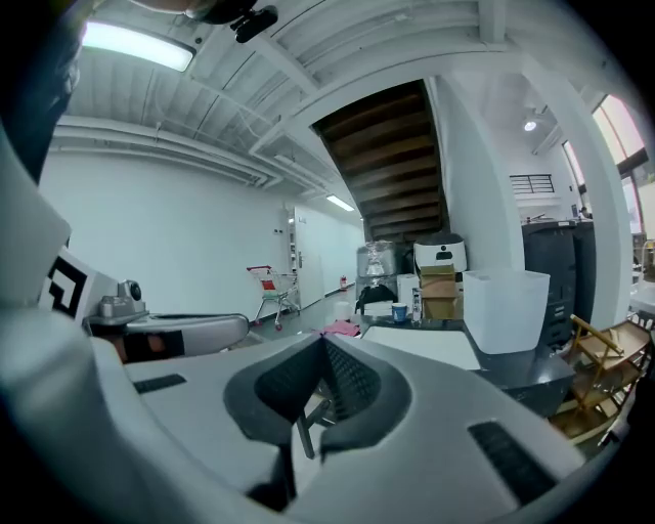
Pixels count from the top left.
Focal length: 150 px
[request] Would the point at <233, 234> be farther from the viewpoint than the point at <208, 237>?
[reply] Yep
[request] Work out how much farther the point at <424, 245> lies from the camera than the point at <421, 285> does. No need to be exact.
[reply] 0.2 meters
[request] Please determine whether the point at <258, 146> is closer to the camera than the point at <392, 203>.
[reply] Yep
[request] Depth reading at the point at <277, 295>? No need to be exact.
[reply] 2.1 meters
